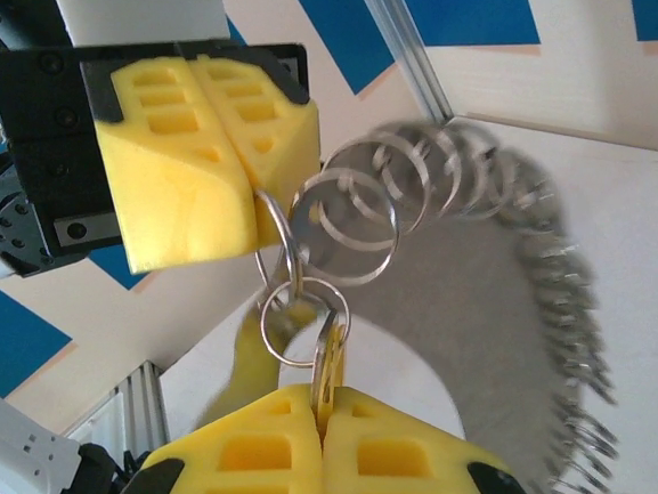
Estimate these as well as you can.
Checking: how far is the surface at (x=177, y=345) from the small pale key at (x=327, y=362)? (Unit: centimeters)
Around 81 centimeters.
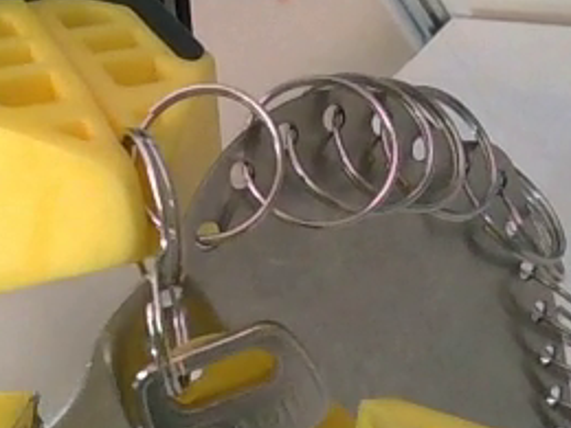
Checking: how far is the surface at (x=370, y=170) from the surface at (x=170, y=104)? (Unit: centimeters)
Around 3 centimeters.
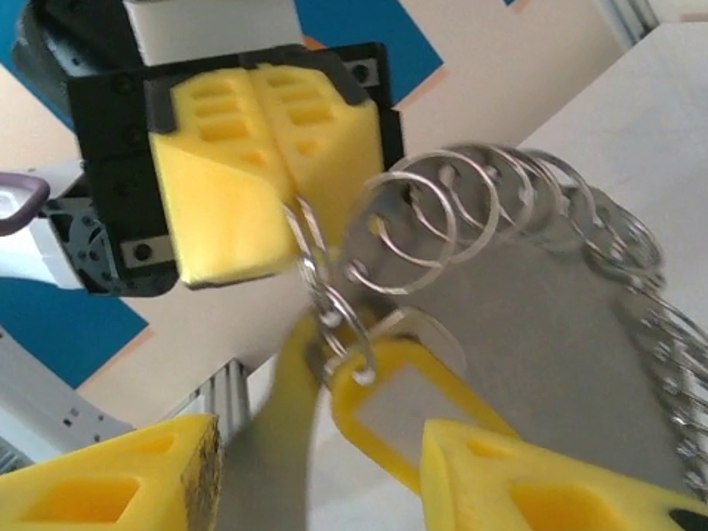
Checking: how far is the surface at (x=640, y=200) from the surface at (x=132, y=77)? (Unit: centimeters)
Around 50 centimeters.
